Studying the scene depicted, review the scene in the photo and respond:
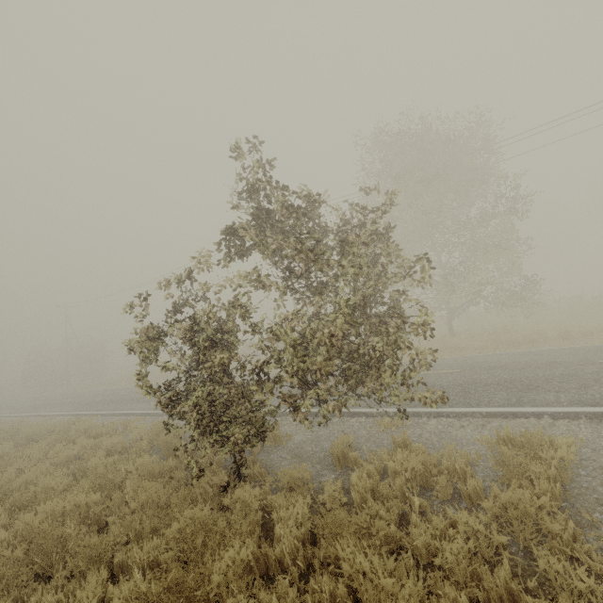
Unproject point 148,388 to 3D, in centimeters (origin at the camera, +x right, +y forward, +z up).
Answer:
(-241, 475, -137)

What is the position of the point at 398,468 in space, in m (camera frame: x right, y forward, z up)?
(1.46, 4.55, -2.52)

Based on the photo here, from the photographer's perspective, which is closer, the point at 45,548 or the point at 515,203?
the point at 45,548

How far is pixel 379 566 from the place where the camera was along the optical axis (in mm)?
2898

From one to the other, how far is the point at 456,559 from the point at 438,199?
17.9 meters

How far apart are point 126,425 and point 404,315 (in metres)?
10.8

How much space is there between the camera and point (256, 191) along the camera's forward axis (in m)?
5.38

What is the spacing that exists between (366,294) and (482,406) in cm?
399

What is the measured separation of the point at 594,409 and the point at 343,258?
5.80 metres

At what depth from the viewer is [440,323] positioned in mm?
26953

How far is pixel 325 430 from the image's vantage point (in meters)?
7.67

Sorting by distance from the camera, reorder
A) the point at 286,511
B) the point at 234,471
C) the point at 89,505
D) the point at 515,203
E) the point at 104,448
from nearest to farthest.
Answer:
the point at 286,511, the point at 234,471, the point at 89,505, the point at 104,448, the point at 515,203

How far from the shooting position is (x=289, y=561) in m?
3.49

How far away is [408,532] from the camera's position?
3.61m

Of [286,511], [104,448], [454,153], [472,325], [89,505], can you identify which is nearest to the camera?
[286,511]

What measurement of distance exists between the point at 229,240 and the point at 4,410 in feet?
102

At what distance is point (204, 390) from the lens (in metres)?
5.21

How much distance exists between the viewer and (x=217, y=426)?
5426mm

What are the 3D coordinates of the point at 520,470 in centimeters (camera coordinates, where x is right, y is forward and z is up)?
(290, 399, -224)

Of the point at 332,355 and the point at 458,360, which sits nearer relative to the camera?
the point at 332,355

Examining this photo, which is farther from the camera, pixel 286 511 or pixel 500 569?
pixel 286 511

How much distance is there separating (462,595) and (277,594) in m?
1.79
